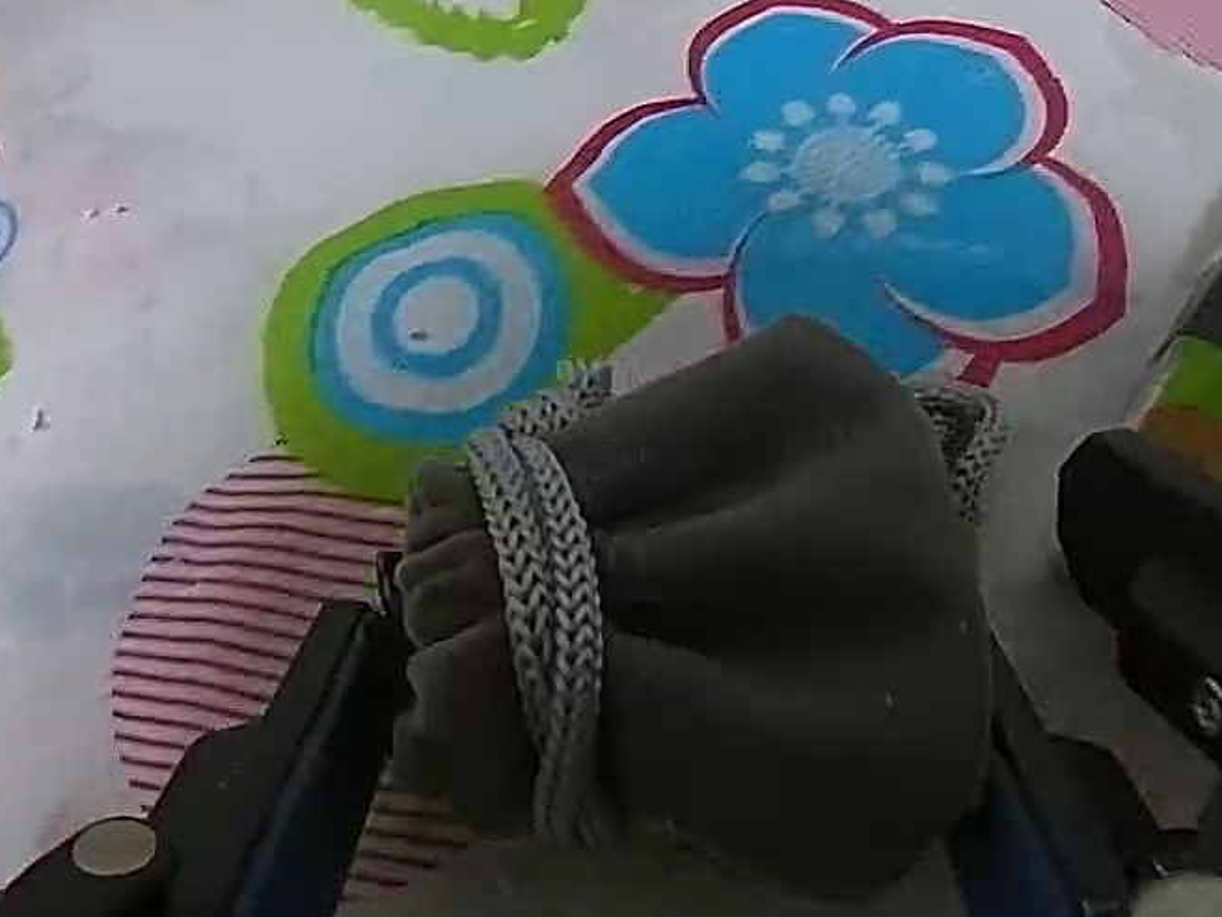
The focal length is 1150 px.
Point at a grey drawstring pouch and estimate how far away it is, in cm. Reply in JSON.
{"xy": [699, 608], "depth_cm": 9.5}
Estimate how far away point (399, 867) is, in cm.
11.5
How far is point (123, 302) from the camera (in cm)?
16.7
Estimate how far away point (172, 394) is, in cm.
15.6
